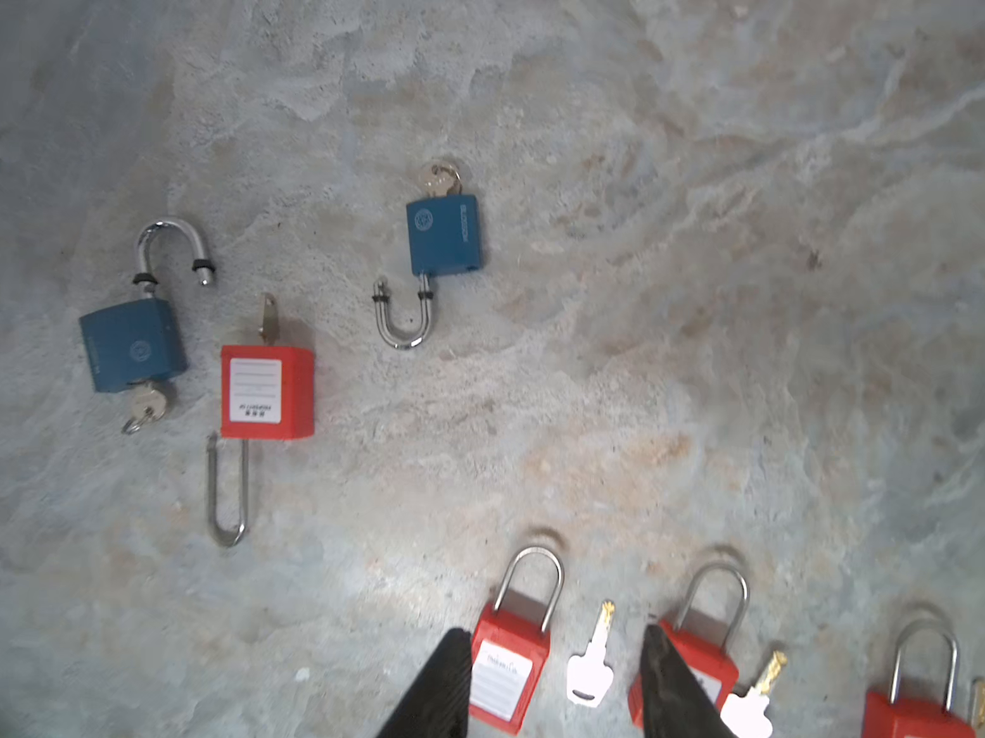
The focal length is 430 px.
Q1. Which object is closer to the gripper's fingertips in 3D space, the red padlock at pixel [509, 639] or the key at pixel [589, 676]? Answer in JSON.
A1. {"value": "red padlock"}

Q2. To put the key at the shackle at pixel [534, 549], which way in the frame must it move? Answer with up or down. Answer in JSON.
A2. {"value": "up"}

